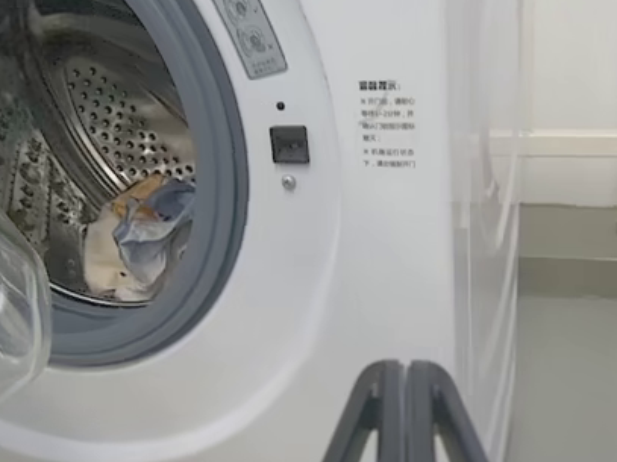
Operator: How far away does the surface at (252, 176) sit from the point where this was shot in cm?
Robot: 43.8
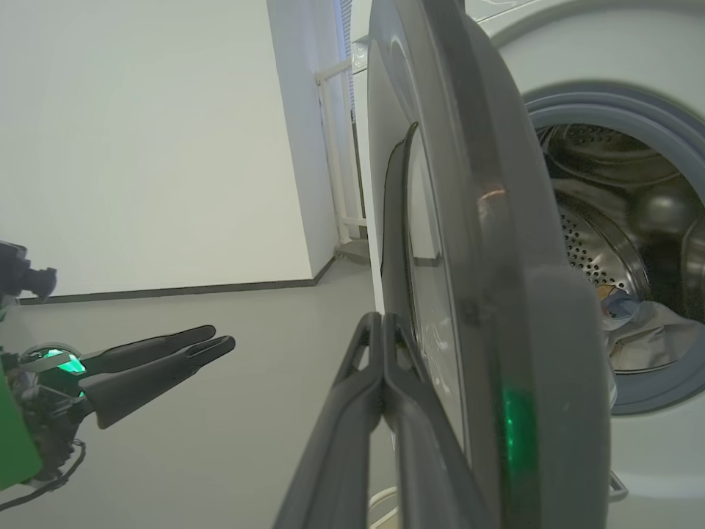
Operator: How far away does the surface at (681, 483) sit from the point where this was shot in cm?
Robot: 29.0
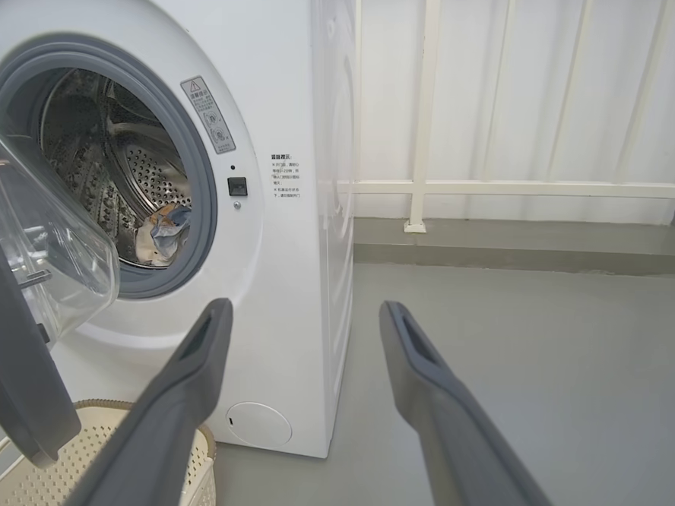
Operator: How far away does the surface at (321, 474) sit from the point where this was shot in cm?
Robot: 57.4
